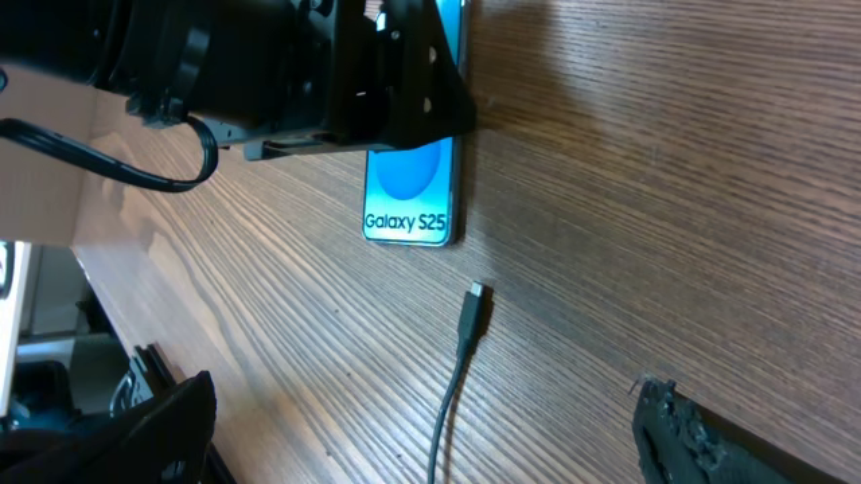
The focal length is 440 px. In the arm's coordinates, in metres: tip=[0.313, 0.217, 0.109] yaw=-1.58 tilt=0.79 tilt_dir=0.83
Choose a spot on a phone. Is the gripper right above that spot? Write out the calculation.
Phone: at (413, 175)
Where the gripper would land: (594, 336)
Gap right in the image ≈ -0.096 m
Gap up in the image ≈ 0.082 m
Image right, in the arm's axes = (cos(yaw), sin(yaw)) = (cos(-1.58), sin(-1.58)) = (-0.009, -1.000)
Image up, in the arm's axes = (-sin(yaw), cos(yaw)) = (1.000, -0.009)
Move = gap right × image right + gap up × image up = -0.096 × (-0.009, -1.000) + 0.082 × (1.000, -0.009) = (0.083, 0.095) m
Goal = tip + move = (0.313, 0.217) + (0.083, 0.095) = (0.396, 0.312) m
Distance to move = √(0.083² + 0.095²) = 0.126 m
Lined up (within 0.02 m)? 0.126 ≥ 0.02, so no
